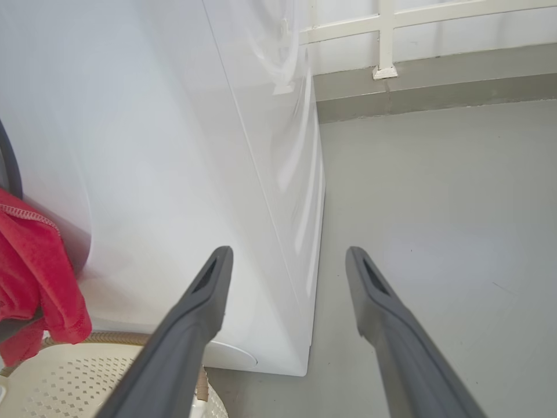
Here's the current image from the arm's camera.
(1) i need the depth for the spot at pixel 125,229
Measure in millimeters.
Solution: About 199 mm.
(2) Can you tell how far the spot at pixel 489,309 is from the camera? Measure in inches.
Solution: About 15.9 in.
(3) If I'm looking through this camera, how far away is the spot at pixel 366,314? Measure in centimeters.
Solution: About 7.7 cm.
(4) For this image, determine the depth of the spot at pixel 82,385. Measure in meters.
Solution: About 0.398 m.
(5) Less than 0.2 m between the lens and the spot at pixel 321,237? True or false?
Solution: False.
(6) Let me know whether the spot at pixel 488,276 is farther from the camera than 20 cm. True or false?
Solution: True.
